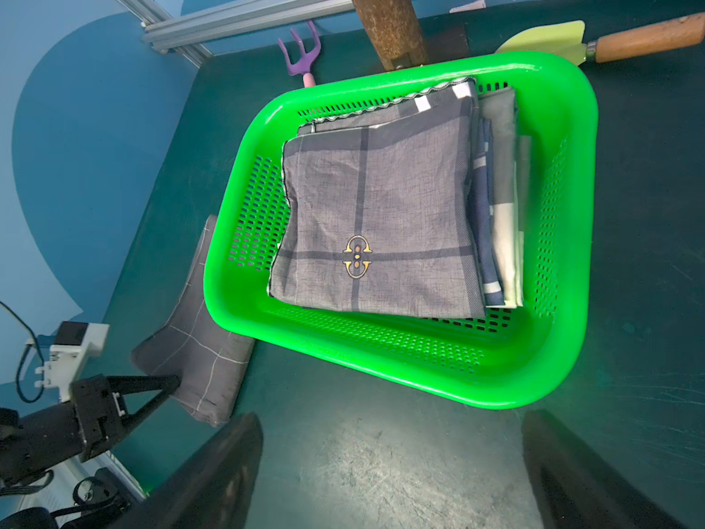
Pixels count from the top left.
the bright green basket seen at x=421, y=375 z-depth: 0.224 m
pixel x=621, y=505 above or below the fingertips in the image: below
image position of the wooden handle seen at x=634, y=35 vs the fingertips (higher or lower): higher
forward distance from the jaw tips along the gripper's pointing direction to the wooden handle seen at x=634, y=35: 0.295 m
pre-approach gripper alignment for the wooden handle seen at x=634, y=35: 0.239 m right, 0.141 m up
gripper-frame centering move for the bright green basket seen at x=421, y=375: 0.027 m right, 0.079 m down
